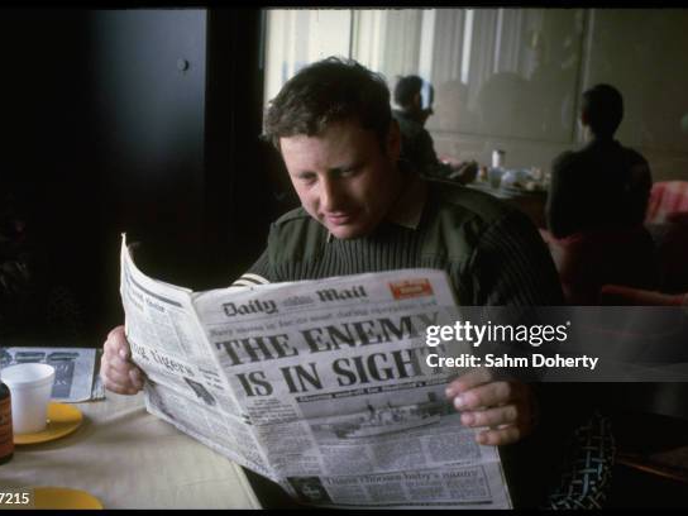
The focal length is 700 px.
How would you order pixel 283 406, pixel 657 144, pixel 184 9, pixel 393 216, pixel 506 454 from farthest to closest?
pixel 657 144
pixel 184 9
pixel 393 216
pixel 506 454
pixel 283 406

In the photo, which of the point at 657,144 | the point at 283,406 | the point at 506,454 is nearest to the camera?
the point at 283,406

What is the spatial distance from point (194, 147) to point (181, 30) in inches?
14.2

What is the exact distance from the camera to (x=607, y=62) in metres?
5.03

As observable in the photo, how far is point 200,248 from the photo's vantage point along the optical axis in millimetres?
2365

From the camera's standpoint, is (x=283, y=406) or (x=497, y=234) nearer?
(x=283, y=406)

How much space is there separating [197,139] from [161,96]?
0.59 ft

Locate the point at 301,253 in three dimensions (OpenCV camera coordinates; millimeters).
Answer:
(-82, -9, 1365)

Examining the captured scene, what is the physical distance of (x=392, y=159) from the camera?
1227mm

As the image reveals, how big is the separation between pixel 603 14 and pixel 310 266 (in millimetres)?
4469

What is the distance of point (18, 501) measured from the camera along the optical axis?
81 centimetres

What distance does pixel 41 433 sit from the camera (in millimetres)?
974

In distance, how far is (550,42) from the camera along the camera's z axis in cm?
530

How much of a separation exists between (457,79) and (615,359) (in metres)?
4.14

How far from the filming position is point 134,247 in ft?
3.26

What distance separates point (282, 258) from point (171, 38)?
3.81ft

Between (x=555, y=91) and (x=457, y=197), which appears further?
(x=555, y=91)

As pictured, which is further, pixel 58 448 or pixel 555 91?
pixel 555 91

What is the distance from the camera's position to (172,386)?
97 centimetres

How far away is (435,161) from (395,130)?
2627 mm

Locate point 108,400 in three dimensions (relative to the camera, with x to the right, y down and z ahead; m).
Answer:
(-0.37, 0.22, 1.10)

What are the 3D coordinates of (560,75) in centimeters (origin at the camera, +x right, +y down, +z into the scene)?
(163, -137, 529)

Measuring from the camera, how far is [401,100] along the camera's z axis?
3.81m
